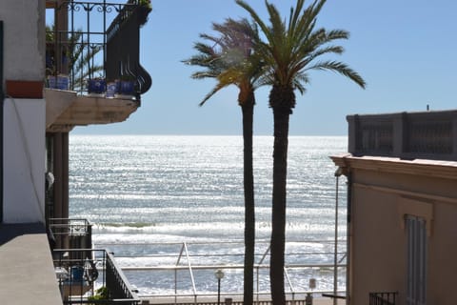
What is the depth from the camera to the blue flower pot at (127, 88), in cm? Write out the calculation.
Opposite edges: (119, 87), (135, 87)
True size parallel to the image plane ≈ 23.6 cm
Apparent size = 135 - 119 = 16 px
Focal length ≈ 800 px
Distance = focal length * true size / apparent size = 800 * 23.6 / 16 = 1180.0 cm
